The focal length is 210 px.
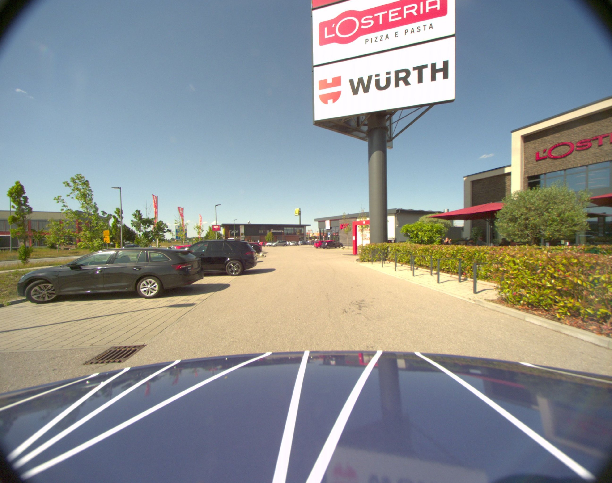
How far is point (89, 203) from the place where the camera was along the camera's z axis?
12.3 metres

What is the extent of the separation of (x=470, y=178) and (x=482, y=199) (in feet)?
7.03

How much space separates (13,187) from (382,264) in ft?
89.1

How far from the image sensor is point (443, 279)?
8.12 meters

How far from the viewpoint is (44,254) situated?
37.4m

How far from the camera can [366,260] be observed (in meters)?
13.1

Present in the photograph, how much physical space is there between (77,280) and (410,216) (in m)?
35.1

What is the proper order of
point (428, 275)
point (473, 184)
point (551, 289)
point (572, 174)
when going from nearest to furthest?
point (551, 289) → point (428, 275) → point (572, 174) → point (473, 184)

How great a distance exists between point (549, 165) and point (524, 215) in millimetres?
15366

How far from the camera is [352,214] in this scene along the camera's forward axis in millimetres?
39407

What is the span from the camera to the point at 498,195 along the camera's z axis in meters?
17.9

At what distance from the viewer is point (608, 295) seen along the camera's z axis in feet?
9.62

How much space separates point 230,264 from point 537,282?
9.93 m

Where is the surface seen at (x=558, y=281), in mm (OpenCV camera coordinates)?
(4039, 600, 3459)

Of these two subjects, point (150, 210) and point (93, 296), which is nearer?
point (93, 296)

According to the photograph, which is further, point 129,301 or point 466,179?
point 466,179

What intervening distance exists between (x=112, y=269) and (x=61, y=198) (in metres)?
10.2

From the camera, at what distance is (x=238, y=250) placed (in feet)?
34.0

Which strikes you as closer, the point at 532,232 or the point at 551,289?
the point at 551,289

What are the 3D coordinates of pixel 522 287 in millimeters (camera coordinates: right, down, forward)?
(4051, 827, 4037)

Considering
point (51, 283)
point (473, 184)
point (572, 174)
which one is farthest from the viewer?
point (473, 184)

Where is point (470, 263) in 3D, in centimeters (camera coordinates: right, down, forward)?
(552, 67, 727)

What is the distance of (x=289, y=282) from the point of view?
8755 millimetres
